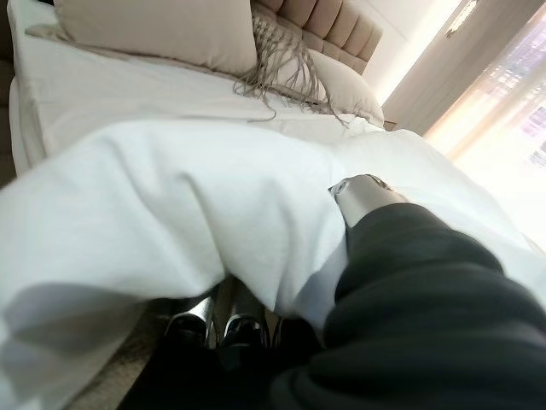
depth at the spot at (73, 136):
42.1 cm.
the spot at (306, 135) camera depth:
82.9 cm.
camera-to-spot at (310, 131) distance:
85.4 cm.
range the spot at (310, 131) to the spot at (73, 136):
64.0 cm.
